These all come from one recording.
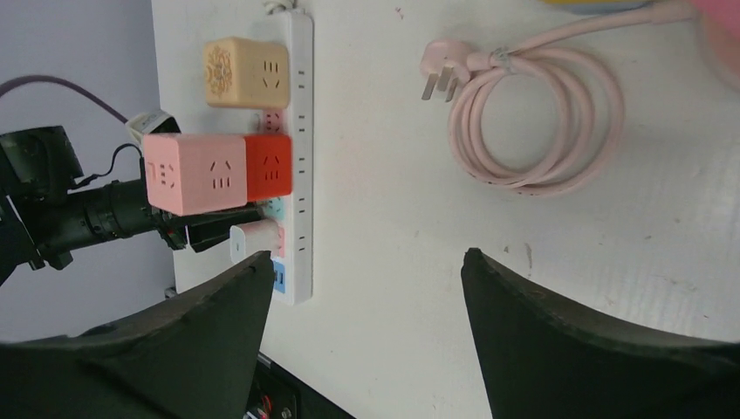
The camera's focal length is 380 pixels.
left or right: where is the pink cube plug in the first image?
Left

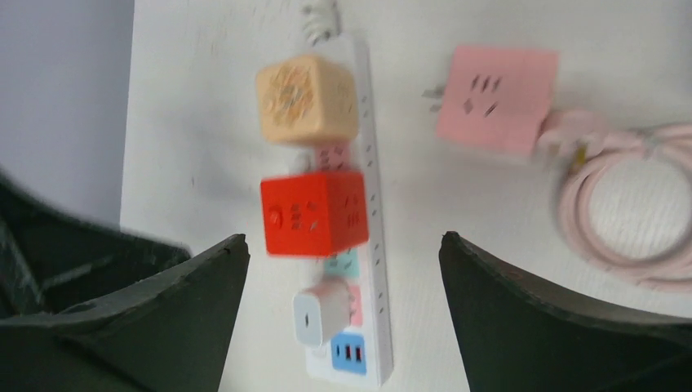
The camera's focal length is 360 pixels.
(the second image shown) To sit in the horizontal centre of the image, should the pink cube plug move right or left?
Left

